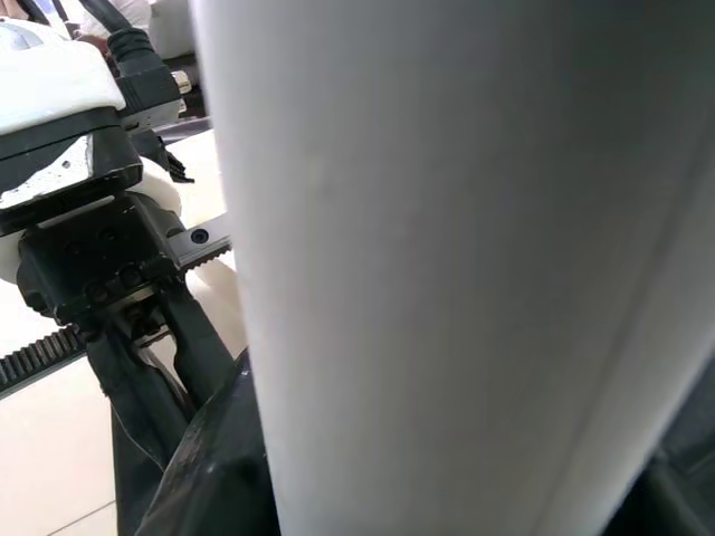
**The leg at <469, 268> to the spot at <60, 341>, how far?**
Roughly 0.142 metres

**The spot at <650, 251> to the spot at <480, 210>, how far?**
Roughly 0.017 metres

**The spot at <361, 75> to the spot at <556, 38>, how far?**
Roughly 0.017 metres

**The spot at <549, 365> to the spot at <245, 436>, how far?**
Roughly 0.041 metres

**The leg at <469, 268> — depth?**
Roughly 0.046 metres

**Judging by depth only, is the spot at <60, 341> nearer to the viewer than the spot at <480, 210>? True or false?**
False

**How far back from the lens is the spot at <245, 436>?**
Roughly 0.063 metres

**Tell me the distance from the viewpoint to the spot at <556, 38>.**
Roughly 0.038 metres

